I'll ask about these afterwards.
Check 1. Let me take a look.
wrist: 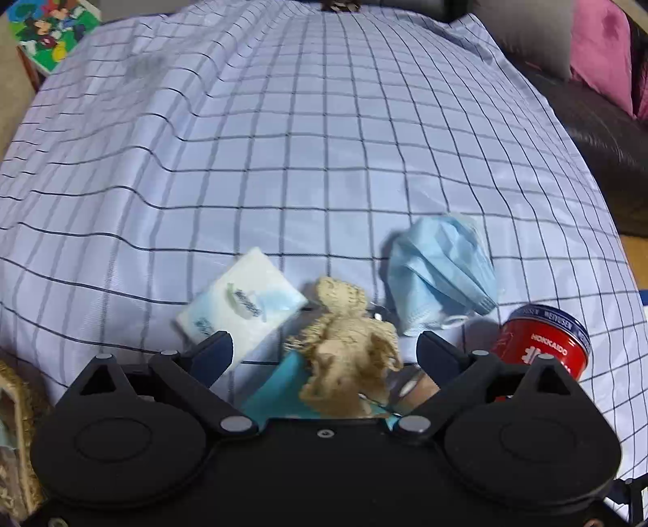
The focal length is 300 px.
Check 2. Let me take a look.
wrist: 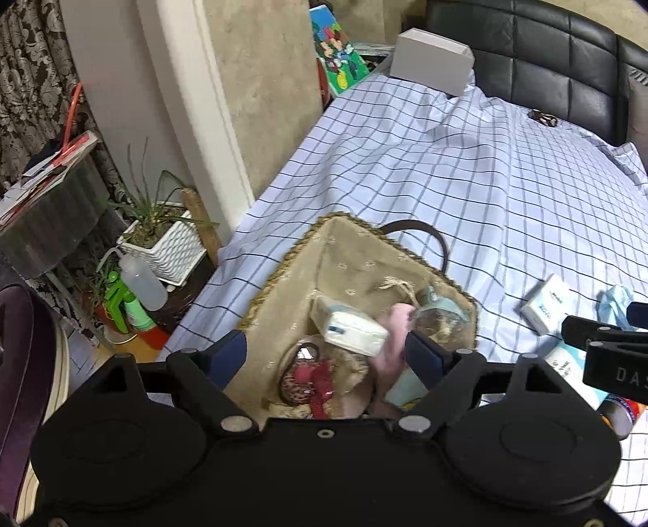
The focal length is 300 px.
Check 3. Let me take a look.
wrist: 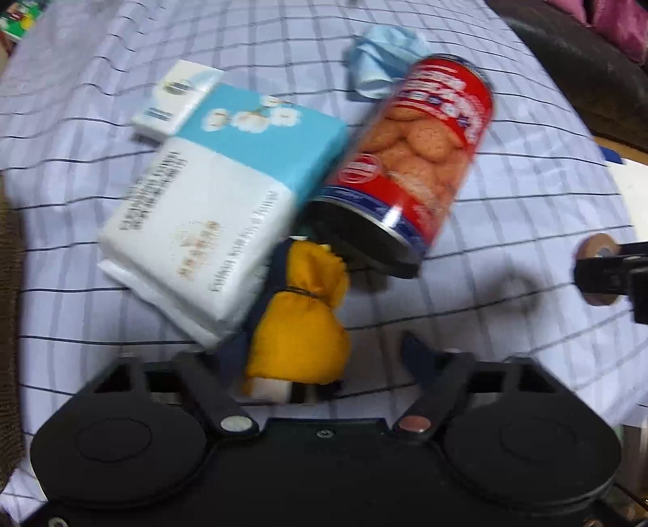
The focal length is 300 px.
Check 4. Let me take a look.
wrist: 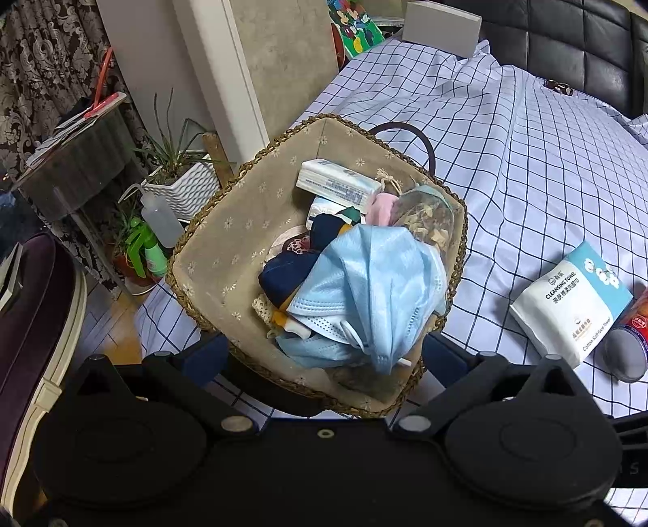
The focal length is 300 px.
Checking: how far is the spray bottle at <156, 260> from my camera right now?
71.7 centimeters
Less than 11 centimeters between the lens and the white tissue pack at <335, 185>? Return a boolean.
false
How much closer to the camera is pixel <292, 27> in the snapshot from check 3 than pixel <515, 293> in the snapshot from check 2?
11.0 centimeters
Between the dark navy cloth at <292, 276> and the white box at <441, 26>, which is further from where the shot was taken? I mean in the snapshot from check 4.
the white box
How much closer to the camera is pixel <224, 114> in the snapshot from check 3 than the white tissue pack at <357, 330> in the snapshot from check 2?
7.1 centimeters
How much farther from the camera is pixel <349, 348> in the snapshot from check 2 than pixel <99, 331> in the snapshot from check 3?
7.1 centimeters
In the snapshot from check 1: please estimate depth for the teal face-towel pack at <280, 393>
14.9 centimeters
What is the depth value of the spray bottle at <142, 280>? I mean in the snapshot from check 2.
49.0 centimeters
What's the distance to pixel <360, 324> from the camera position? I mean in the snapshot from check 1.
16.9 centimeters
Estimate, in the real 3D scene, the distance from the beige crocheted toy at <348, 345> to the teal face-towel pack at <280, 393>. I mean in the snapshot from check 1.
4.5 centimeters
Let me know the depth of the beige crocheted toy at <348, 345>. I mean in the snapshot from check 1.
15.2 centimeters
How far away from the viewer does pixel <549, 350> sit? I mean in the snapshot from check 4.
22.8 centimeters
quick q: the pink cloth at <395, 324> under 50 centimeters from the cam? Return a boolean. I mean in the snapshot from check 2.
true
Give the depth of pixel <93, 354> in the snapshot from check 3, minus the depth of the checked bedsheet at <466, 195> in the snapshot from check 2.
-26.1 centimeters
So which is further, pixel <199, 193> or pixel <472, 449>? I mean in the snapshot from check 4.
pixel <199, 193>
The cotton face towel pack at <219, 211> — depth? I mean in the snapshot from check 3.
14.8 centimeters
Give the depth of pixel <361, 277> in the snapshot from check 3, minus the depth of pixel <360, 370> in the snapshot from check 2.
-4.2 centimeters
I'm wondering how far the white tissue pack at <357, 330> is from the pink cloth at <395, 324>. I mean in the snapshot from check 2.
3.5 centimeters
